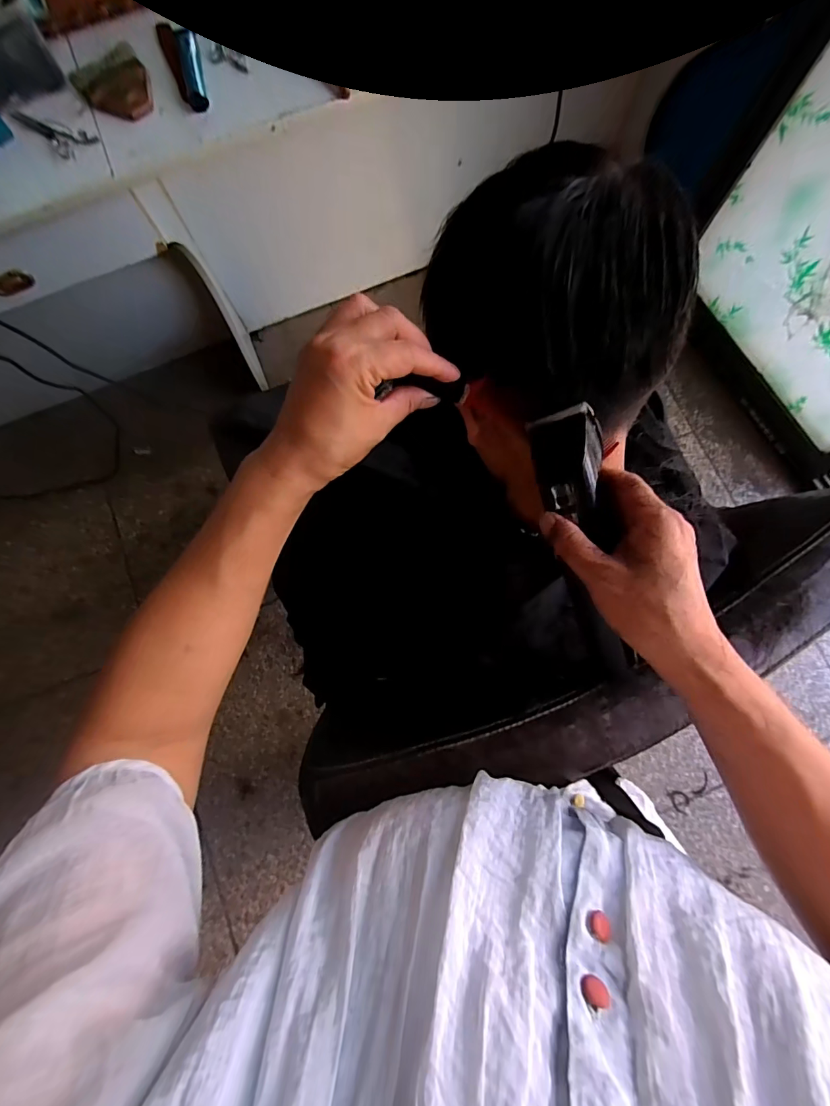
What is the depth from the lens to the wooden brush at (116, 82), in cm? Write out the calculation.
Edges: (100, 57), (139, 120)
Physical size parallel to the image plane ≈ 12.3 cm
Size in pixels = sqrt((139 - 100)^2 + (120 - 57)^2) = 74 px
Focal length ≈ 430 px
Depth = focal length * physical size / size in pixels = 430 * 12.3 / 74 = 71.5 cm
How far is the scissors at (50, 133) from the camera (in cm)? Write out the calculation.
Edges: (8, 114), (99, 142)
Physical size parallel to the image plane ≈ 15.5 cm
Size in pixels = sqrt((99 - 8)^2 + (142 - 114)^2) = 95 px
Depth = focal length * physical size / size in pixels = 430 * 15.5 / 95 = 70.2 cm
